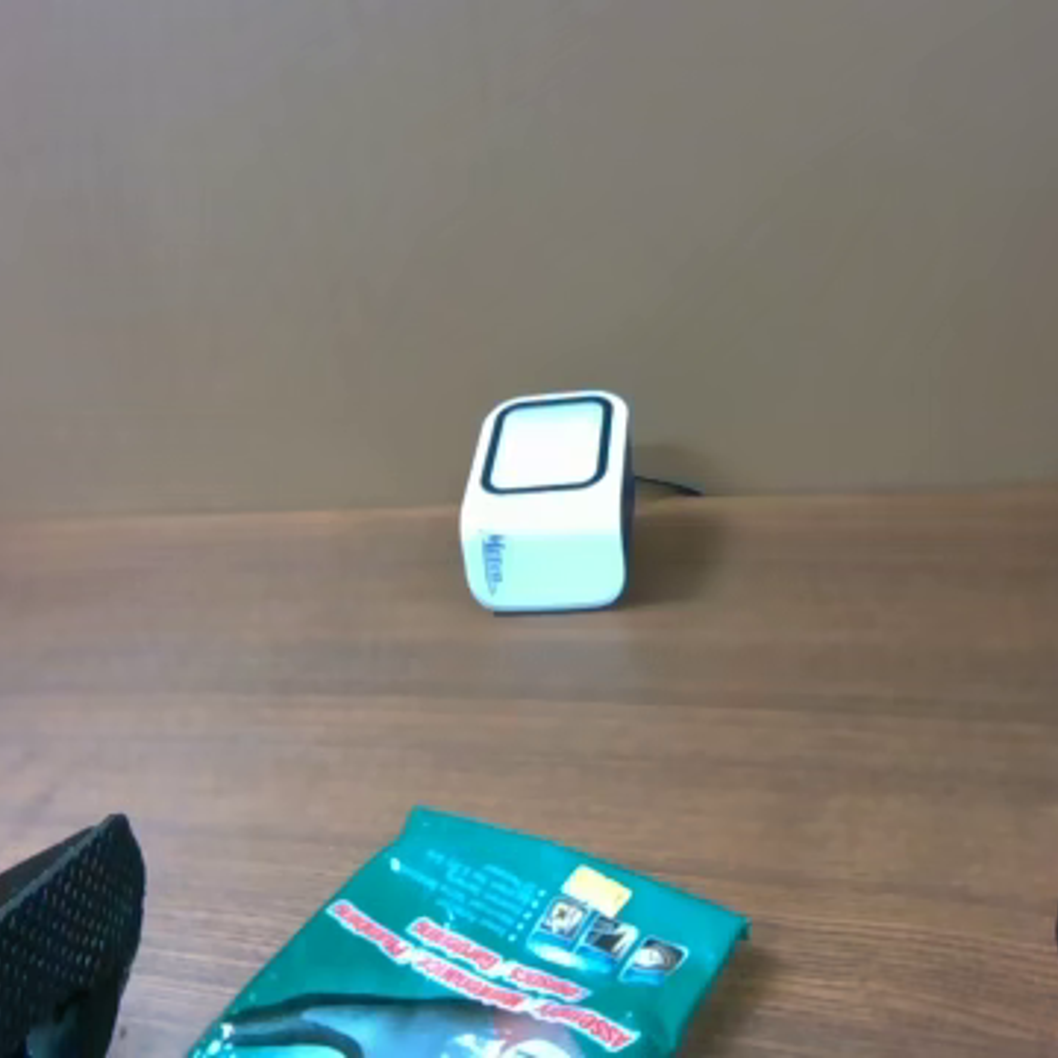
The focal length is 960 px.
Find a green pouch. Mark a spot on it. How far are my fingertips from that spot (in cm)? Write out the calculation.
Where the fingertips would meet: pixel (600, 875), depth ≈ 9.5 cm
Green pouch: pixel (498, 950), depth ≈ 30.1 cm
Ahead = object depth − fingertip depth = 30.1 − 9.5 = 20.6 cm
Right of the fingertips ≈ -3.3 cm
Down from the fingertips ≈ 10.0 cm
Straight-line distance = √(ahead² + right² + down²) = √(20.6² + (-3.3)² + 10.0²) = 23.1 cm
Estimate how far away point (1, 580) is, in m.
0.68
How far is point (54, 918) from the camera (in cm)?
8.0
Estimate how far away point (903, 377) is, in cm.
58.1
